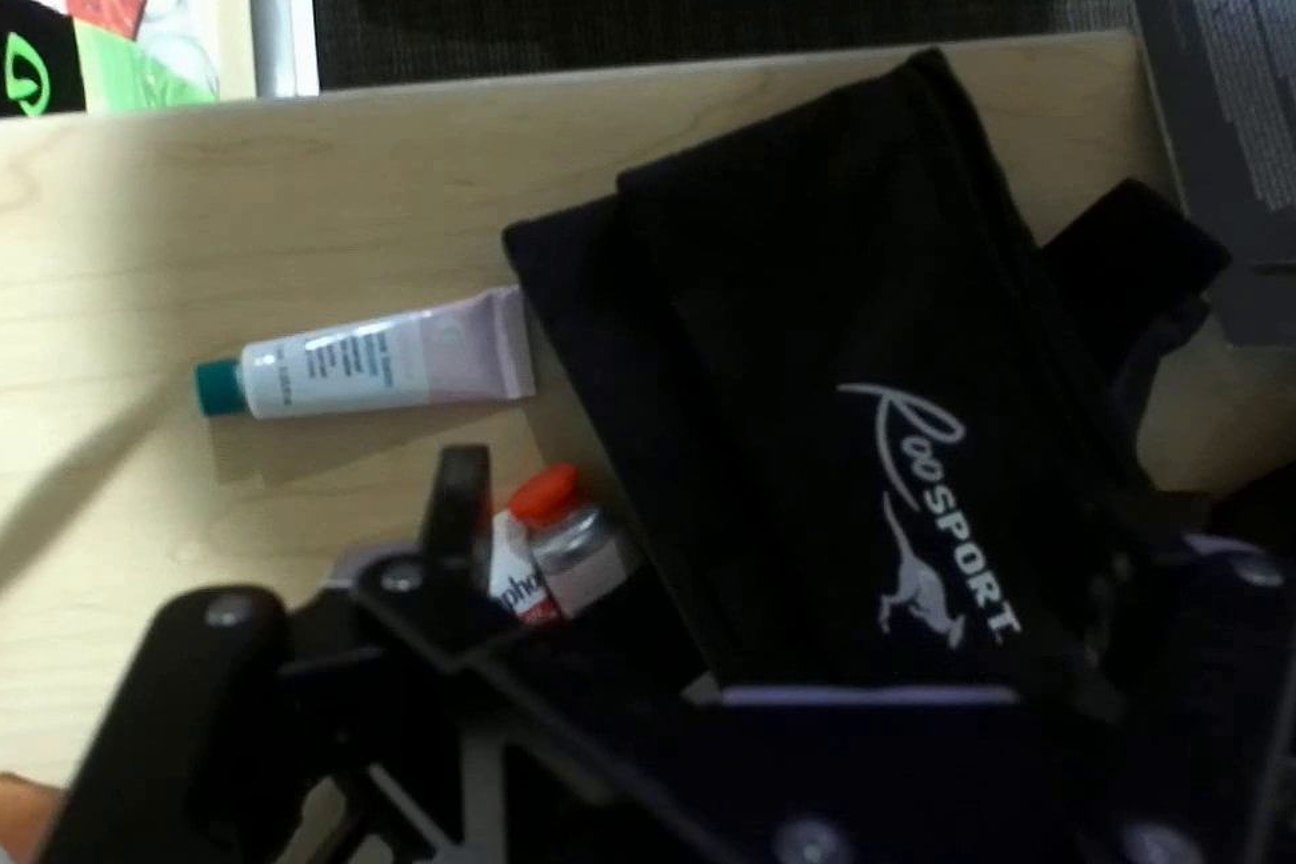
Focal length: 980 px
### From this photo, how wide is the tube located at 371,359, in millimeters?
19mm

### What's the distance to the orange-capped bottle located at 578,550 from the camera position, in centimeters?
20.3cm

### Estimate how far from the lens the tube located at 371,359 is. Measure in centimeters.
20.3cm

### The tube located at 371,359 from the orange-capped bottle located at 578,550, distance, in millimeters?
58mm

